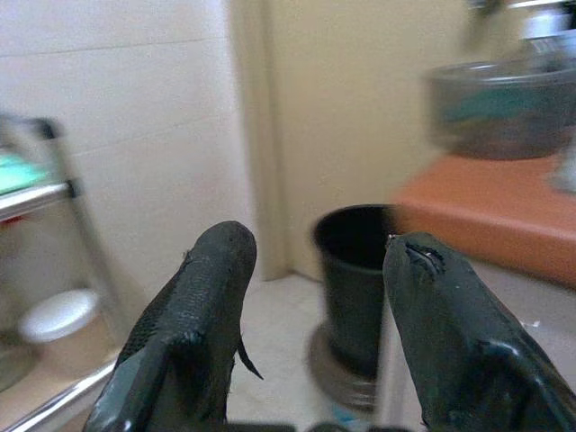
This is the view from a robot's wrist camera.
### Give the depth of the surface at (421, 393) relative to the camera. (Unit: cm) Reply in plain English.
Seen from the camera, the surface at (421, 393) lies at a depth of 7.6 cm.

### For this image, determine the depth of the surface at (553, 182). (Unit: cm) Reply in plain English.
In camera coordinates, the surface at (553, 182) has a depth of 31.6 cm.

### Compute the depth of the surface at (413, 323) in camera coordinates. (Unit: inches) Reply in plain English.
The depth of the surface at (413, 323) is 3.2 in.

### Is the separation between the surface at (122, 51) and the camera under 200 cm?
Yes

